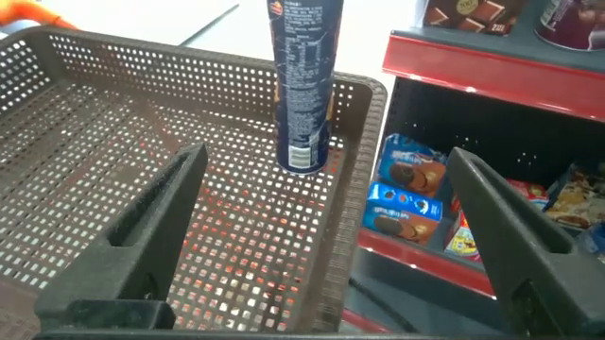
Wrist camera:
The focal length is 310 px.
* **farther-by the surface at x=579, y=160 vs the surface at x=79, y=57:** 5.1 inches
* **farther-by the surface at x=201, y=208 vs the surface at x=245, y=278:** 2.0 inches
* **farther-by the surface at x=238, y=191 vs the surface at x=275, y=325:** 3.6 inches
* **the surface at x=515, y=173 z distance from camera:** 26.0 inches
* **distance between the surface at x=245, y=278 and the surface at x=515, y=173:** 25.0 inches
